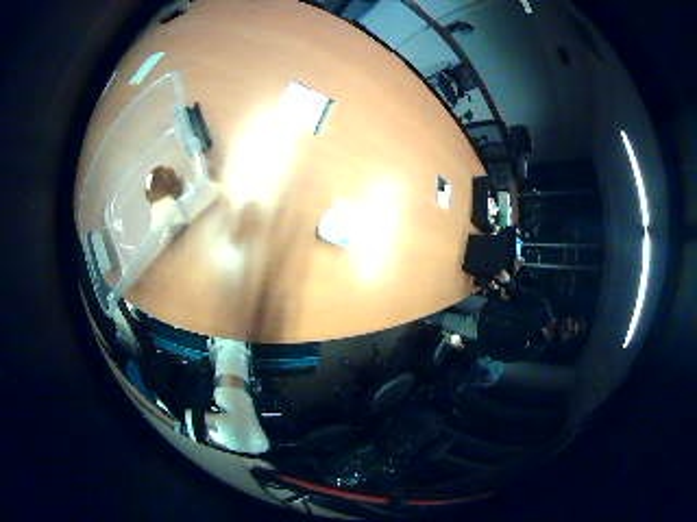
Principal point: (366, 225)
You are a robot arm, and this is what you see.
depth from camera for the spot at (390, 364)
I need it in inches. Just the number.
67.2
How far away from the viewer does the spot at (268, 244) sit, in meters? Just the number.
0.368
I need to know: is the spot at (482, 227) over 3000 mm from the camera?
No.
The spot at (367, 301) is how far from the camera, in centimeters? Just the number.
55.0
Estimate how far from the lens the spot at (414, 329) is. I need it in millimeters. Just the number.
1966
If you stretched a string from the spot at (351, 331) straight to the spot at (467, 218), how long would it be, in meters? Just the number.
1.055
